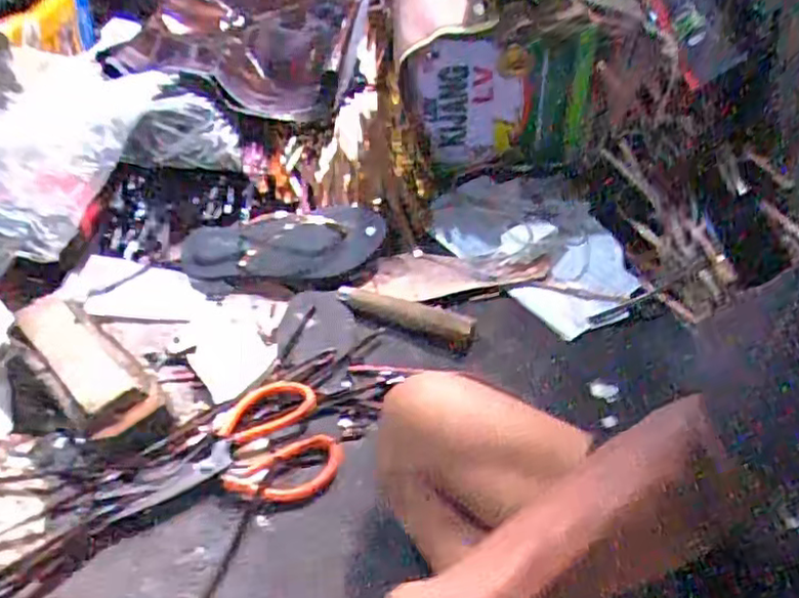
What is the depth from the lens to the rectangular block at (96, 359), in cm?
72.7
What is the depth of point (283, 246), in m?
0.824
